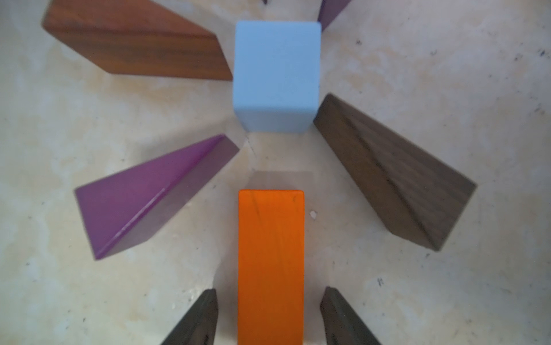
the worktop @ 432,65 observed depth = 9.4 centimetres
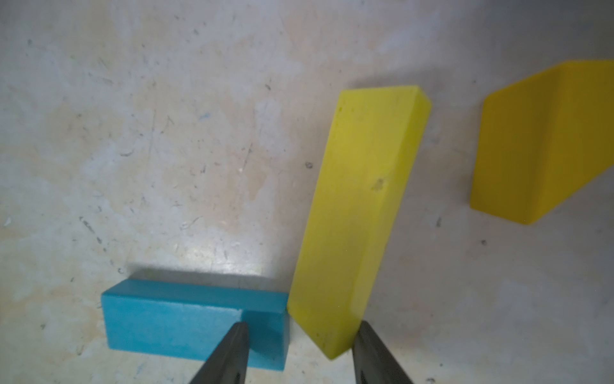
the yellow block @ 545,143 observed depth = 5.9 centimetres
